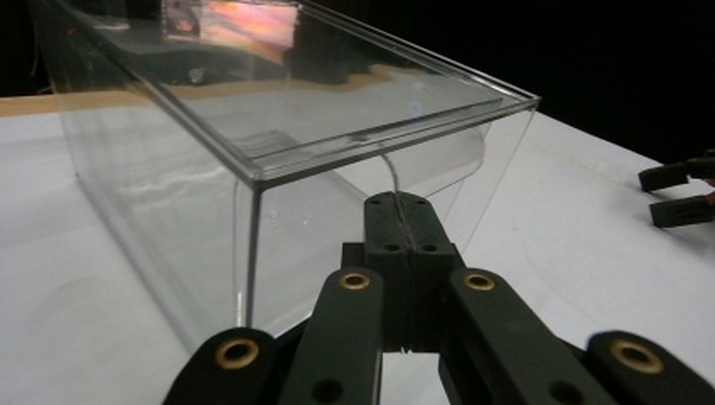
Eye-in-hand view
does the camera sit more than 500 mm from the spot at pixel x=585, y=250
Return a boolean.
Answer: False
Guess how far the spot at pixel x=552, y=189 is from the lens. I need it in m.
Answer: 0.361 m
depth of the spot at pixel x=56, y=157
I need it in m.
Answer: 0.237 m
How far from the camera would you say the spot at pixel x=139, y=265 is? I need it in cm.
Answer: 18.0 cm
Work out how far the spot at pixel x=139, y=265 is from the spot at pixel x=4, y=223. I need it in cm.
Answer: 7.6 cm
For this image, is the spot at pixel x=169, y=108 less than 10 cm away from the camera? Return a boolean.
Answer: True
